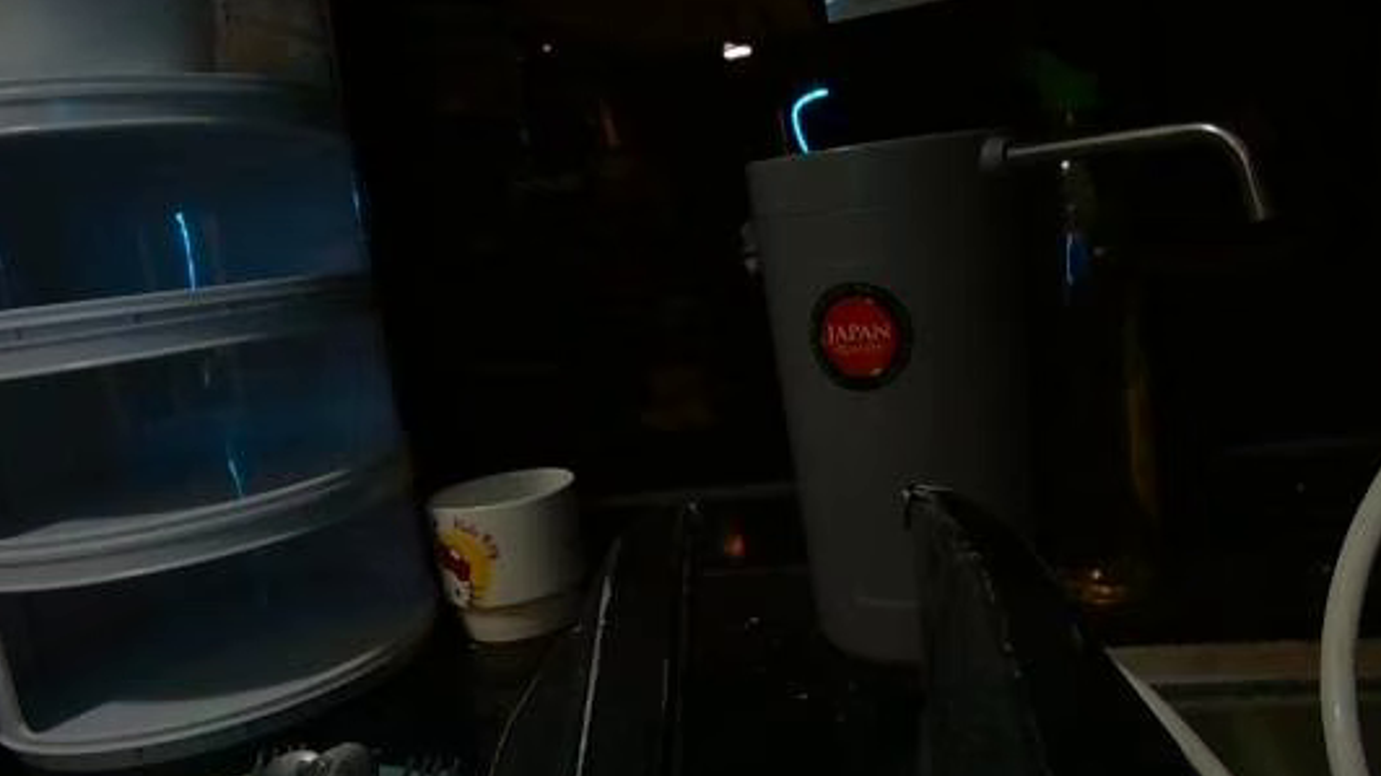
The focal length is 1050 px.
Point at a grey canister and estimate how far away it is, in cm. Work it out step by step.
Position in the image: (889, 245)
Opposite edges: (788, 418), (1023, 380)
Span in the image = √((1023 − 788)² + (418 − 380)²) = 238 px
Physical span ≈ 10.8 cm
Depth = focal length × physical span ÷ span in the image = 1050 × 10.8 ÷ 238 = 47.6 cm
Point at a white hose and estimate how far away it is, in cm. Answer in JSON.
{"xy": [1338, 689], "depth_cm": 25.3}
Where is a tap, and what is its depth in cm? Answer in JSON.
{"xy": [1003, 154], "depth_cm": 44.5}
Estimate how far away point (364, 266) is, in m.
0.613
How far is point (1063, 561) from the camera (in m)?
0.516
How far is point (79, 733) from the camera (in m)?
0.477
